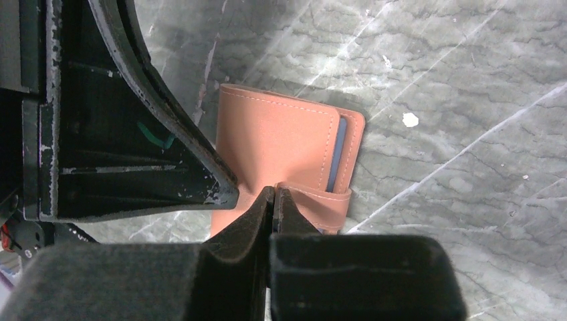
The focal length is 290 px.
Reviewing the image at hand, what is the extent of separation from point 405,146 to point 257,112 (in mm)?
77

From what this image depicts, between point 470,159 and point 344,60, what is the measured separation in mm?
76

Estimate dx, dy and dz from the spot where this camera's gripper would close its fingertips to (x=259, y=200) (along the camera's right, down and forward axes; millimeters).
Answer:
(-7, 0, -20)

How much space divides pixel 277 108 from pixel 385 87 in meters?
0.054

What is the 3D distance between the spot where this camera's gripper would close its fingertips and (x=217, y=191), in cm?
3.1

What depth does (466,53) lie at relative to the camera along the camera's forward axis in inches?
4.90

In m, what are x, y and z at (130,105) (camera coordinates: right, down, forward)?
(-0.064, -0.022, 0.117)

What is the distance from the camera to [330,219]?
16.0cm

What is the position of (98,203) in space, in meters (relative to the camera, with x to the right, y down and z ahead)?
(-0.082, 0.019, 0.124)

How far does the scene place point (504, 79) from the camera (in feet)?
0.400

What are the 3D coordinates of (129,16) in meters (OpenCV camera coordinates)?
(-0.066, -0.059, 0.119)

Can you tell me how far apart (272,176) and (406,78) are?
83 mm

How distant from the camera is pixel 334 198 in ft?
0.504

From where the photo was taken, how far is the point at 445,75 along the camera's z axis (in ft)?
0.425

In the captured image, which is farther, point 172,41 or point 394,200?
point 172,41

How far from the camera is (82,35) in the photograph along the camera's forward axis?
3.89 inches

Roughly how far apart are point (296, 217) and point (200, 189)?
0.210ft

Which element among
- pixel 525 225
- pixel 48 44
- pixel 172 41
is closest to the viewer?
pixel 48 44

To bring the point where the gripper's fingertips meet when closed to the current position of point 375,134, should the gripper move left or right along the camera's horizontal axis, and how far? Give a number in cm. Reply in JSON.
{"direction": "right", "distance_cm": 5.0}

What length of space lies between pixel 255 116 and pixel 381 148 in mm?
68

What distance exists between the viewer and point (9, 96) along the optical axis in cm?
9.4

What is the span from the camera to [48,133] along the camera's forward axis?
99mm

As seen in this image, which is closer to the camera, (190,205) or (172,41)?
(190,205)

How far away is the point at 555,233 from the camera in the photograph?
13.0 cm

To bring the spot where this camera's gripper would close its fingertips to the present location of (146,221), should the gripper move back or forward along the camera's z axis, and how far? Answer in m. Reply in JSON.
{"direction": "forward", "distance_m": 0.091}

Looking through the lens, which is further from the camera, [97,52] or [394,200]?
[394,200]

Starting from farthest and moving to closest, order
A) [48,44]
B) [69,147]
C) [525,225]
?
[525,225], [69,147], [48,44]
